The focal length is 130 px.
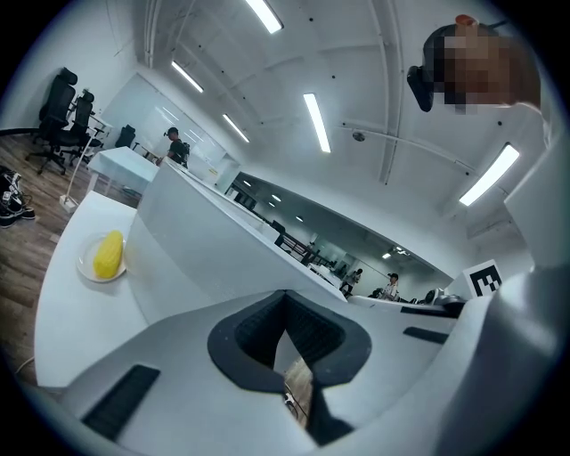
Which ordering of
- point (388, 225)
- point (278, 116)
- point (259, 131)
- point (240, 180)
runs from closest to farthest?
point (388, 225), point (278, 116), point (259, 131), point (240, 180)

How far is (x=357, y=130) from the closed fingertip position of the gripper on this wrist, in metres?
2.493

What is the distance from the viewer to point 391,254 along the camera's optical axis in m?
4.457

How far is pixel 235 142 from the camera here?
477.8 centimetres

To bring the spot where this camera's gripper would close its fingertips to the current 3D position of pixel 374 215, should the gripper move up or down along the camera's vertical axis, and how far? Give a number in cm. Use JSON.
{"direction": "up", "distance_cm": 30.0}

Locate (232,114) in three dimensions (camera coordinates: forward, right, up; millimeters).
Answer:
(3955, -1943, 4128)

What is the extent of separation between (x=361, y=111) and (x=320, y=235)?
4329 mm

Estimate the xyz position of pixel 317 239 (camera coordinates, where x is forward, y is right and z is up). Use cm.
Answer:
(545.4, 137.3, -57.1)

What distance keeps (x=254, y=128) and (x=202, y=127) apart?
6.198ft

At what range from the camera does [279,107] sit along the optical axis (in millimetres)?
3051

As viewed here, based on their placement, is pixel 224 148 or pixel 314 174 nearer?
pixel 314 174

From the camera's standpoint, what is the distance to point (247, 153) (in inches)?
212.12

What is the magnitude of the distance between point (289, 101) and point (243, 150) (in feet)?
10.329

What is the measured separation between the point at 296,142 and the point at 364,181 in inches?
95.67

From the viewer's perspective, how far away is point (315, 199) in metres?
3.638

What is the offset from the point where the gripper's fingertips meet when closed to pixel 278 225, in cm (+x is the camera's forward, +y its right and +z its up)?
(219.5, -11.3, 4.7)

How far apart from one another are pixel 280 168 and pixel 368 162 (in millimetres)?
2888

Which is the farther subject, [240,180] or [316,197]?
[240,180]

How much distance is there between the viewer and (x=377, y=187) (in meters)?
2.950

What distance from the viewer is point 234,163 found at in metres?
5.283

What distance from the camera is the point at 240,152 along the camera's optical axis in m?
5.154

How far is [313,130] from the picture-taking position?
3.071m

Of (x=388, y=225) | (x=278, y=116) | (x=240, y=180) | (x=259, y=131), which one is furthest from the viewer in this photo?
(x=240, y=180)

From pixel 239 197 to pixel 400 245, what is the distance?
446.8 centimetres

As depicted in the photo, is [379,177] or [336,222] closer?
[379,177]

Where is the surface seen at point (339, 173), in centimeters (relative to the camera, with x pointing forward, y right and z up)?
(351.0, 157.0, 148.4)

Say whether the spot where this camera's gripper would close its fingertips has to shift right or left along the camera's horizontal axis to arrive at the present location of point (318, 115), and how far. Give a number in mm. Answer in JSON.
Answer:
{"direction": "right", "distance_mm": 530}
